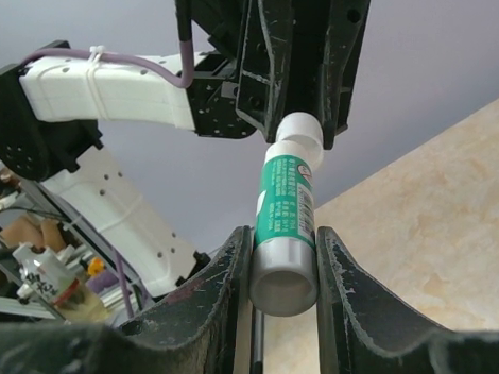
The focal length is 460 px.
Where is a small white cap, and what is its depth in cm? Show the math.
Position in the image: (298, 130)
Edge pixels: (283, 119), (323, 151)
Apparent size = √((323 − 283)² + (151 − 119)²) = 51 px
True size ≈ 2.2 cm
Depth = focal length × true size / apparent size = 460 × 2.2 / 51 = 19.8 cm
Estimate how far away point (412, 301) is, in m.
0.533
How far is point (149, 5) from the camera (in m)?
0.751
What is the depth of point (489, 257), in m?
0.516
